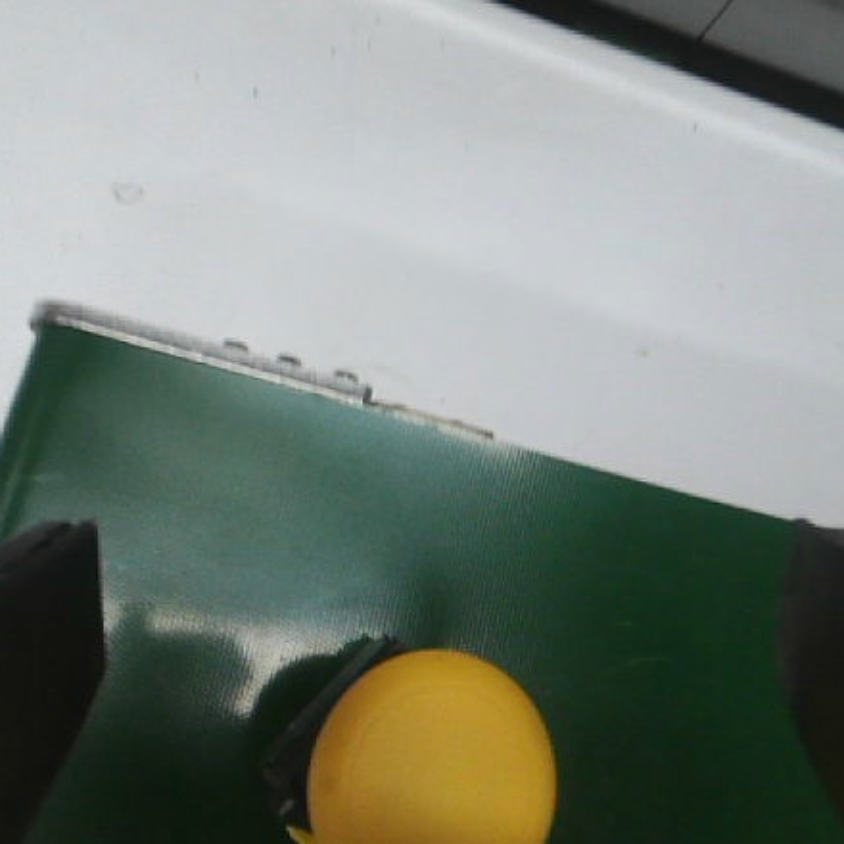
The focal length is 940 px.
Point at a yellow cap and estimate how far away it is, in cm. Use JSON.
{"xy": [432, 762], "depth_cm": 14.5}
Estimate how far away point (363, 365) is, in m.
0.301
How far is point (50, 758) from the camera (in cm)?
8.6
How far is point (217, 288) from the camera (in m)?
0.296
